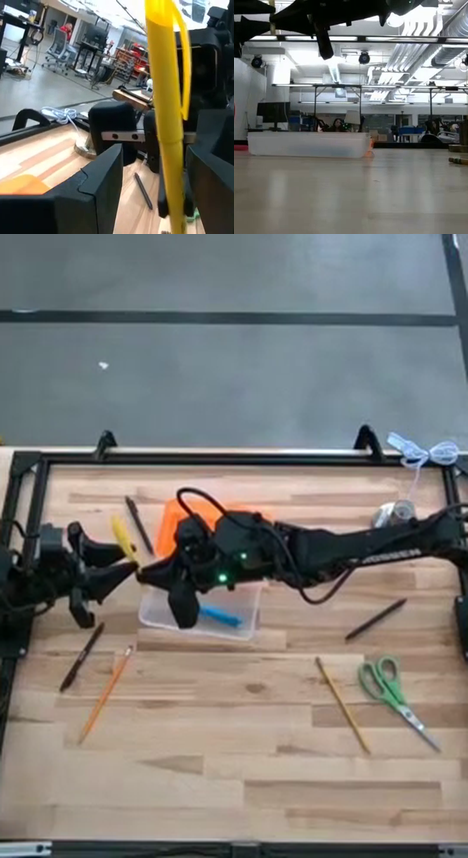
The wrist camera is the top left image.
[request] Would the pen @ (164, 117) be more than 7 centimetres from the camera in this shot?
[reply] Yes.
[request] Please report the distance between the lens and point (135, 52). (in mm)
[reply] Roughly 5311 millimetres.
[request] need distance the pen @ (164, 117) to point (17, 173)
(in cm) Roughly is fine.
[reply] Roughly 45 centimetres.
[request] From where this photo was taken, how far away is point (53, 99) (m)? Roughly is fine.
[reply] Roughly 4.09 metres.
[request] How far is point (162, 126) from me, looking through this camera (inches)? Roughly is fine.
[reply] Roughly 4 inches.
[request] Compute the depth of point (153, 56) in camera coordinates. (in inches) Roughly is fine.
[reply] Roughly 4 inches.
